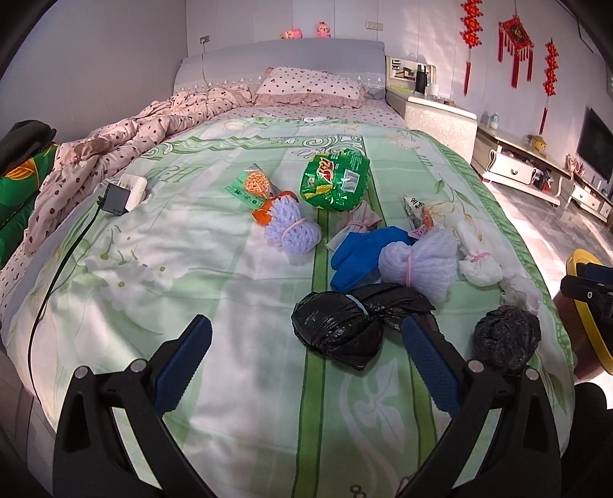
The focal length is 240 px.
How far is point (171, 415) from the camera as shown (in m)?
0.13

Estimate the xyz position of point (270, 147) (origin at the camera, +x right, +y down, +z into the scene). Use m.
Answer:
(-0.097, -0.263, 0.569)

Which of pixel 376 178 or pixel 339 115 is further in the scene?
pixel 339 115

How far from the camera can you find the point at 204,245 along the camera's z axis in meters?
0.30

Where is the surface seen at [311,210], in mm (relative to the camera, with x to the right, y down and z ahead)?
(5, -58, 356)

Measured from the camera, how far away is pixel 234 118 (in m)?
0.76

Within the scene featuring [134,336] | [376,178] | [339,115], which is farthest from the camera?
[339,115]

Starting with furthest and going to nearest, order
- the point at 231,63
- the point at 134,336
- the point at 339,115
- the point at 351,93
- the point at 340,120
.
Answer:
1. the point at 231,63
2. the point at 351,93
3. the point at 339,115
4. the point at 340,120
5. the point at 134,336

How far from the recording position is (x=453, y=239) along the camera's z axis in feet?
0.65

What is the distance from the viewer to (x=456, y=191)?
370 millimetres

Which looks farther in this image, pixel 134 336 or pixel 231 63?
pixel 231 63

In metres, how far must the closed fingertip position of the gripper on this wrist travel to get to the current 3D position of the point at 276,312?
0.09

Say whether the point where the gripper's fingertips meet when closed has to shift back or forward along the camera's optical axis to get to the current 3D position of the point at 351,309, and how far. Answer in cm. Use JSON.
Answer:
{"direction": "forward", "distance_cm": 4.0}

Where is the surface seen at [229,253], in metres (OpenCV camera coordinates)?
(-0.099, 0.005, 0.288)

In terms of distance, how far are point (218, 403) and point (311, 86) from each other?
1.72 meters

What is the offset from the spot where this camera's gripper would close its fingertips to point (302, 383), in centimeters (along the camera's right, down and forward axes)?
(-0.3, 6.6, 2.5)

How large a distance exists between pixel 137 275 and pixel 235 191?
0.19 metres

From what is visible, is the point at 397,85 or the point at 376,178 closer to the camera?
the point at 376,178

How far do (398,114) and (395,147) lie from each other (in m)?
0.83

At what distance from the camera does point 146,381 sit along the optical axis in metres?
0.06

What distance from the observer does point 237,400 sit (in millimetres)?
144

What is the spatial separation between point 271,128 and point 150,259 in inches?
23.63

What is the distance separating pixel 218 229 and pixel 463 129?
1.36 meters

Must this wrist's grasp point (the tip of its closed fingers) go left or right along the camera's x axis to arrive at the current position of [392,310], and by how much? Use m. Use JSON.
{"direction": "right", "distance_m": 0.068}

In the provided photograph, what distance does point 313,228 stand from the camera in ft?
0.90

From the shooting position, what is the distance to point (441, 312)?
0.20 m

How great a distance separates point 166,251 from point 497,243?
1.582ft
